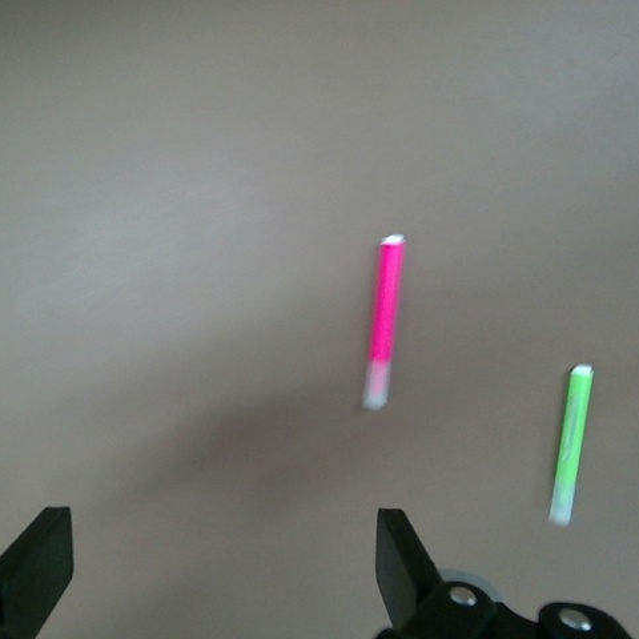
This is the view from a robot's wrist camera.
Input: To increase the gap between the green marker at (581, 376) and the pink marker at (392, 249) by moving only the green marker at (581, 376), do I sweep it right or left in the image?
Output: right
Input: Suppose a gust pushed the green marker at (581, 376) leftward in the camera's view. Would that bring it nearer to the pink marker at (392, 249) side to side?
Output: yes
Input: If you convert top-origin pixel y to y-up coordinates using y' = height - y, which has the larger y', the pink marker at (392, 249) or the green marker at (581, 376)?
Output: the pink marker
